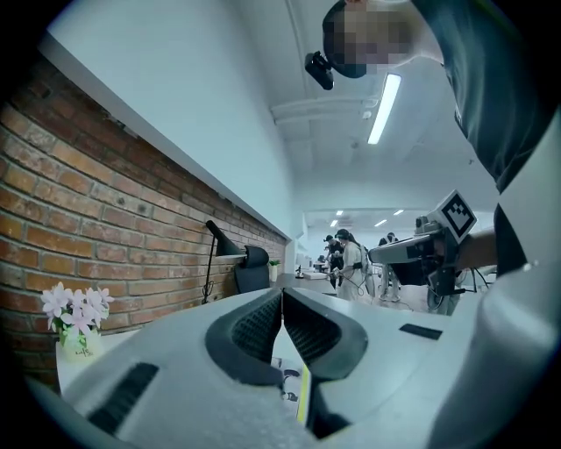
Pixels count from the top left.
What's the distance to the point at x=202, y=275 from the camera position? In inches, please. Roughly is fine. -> Approximately 25 inches
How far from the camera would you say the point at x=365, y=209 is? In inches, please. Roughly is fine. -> Approximately 106 inches
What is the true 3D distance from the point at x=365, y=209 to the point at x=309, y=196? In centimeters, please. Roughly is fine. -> Approximately 130 centimeters
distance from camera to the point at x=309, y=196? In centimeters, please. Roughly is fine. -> Approximately 298 centimeters
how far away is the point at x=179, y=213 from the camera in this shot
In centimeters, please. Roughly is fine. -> Approximately 54 centimeters
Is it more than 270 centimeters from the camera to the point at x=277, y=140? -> No
